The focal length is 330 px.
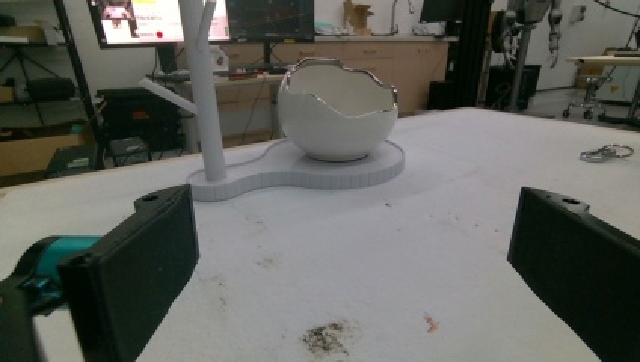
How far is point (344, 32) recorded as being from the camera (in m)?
2.868

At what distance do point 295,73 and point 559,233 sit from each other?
0.337 metres

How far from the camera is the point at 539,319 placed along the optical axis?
172 millimetres

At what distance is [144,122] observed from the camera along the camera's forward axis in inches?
87.27

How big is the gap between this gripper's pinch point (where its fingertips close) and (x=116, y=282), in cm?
7.3

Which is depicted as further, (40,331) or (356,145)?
(356,145)

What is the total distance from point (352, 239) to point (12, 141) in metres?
2.542

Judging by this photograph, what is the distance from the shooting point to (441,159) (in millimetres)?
412

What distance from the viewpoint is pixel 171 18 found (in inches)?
58.07

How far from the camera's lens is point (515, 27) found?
3058mm

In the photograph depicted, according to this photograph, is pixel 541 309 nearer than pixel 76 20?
Yes

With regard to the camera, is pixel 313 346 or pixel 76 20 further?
pixel 76 20

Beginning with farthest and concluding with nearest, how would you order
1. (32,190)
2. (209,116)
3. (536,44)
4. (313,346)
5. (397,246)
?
(536,44), (32,190), (209,116), (397,246), (313,346)

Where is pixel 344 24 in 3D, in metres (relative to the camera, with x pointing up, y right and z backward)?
(1.426, 0.225, -2.976)

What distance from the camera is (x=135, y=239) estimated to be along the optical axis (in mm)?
65

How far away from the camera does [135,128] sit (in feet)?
7.296

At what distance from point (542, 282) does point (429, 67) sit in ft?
11.685

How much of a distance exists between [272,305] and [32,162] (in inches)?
98.85

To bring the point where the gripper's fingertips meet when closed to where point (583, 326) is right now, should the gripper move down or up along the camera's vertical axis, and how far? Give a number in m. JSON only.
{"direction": "down", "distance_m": 0.024}

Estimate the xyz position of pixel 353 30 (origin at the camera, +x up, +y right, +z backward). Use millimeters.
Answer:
(1364, 306, -2962)

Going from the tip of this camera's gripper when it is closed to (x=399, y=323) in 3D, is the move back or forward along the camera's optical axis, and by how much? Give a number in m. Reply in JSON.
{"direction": "forward", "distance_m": 0.057}

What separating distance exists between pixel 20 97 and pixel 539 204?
312.7cm

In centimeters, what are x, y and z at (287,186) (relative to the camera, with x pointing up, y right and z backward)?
(-0.5, -3.4, -33.8)

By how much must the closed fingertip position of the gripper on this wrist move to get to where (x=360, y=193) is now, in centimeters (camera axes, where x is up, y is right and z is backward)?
(-0.5, 2.9, -20.4)

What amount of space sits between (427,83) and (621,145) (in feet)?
10.175

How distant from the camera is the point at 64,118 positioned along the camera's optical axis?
2.515 m

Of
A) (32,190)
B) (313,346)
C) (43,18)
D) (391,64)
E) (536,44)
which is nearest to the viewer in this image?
(313,346)
